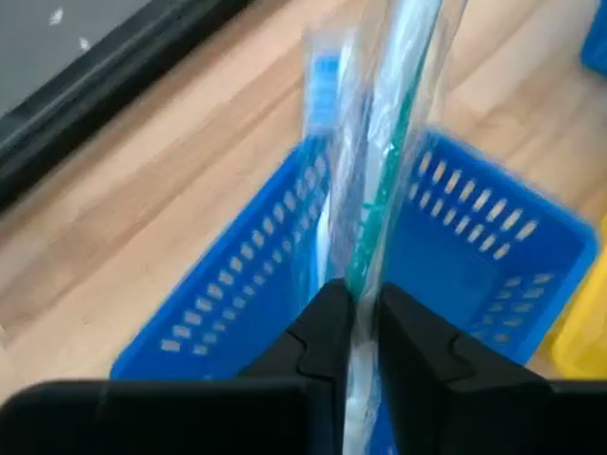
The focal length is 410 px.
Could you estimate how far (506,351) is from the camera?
138mm

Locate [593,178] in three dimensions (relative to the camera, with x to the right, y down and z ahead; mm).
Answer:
(147, -25, 199)

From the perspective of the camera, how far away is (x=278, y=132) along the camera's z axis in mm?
231

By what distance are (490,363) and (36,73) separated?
1.656 m

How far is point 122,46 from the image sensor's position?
239mm

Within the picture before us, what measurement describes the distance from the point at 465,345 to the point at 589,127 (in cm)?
20.0

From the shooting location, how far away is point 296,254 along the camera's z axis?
0.654 feet

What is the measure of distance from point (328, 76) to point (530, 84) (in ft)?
0.429

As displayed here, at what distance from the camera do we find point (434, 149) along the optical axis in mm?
164

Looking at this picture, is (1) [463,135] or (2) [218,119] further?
(2) [218,119]

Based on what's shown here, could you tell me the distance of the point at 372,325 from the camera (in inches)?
3.89

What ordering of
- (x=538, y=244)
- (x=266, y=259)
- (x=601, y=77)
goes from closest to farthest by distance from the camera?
(x=538, y=244) < (x=266, y=259) < (x=601, y=77)

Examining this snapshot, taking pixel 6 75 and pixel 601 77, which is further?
pixel 6 75

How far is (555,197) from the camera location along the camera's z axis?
19.9cm

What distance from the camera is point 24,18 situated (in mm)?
1430

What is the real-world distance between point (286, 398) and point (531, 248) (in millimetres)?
155

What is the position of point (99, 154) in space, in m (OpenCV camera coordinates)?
(-0.118, -0.042, 0.244)
